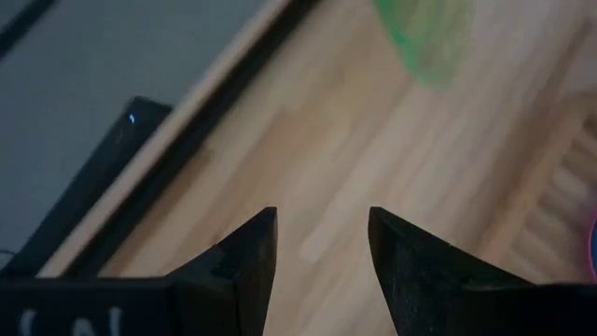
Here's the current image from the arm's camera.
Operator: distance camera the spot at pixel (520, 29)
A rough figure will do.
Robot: 33 cm
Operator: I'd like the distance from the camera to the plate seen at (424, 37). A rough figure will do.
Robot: 32 cm
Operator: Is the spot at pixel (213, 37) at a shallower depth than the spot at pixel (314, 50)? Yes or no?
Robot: No
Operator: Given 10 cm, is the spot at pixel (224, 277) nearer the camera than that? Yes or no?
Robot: Yes
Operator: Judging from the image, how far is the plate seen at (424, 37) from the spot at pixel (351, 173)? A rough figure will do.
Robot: 17 cm
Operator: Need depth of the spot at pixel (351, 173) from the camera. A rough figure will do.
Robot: 30 cm
